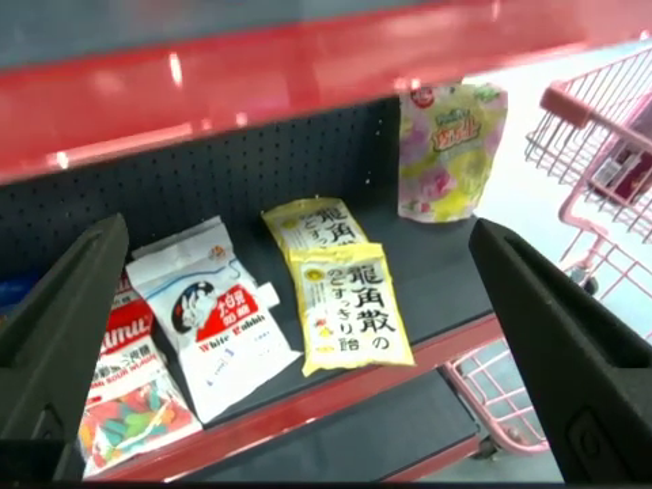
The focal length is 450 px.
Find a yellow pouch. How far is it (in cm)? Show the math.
Position in the image: (355, 334)
Edge pixels: (299, 313), (396, 302)
Apparent span = √((396 − 299)² + (313 − 302)²) = 98 px
Physical span ≈ 12.5 cm
Depth = focal length × physical span / apparent span = 450 × 12.5 / 98 = 57.4 cm
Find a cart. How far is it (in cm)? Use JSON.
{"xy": [584, 141], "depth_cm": 55.6}
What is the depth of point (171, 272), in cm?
56.3
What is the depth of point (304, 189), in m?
0.699
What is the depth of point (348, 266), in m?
0.608
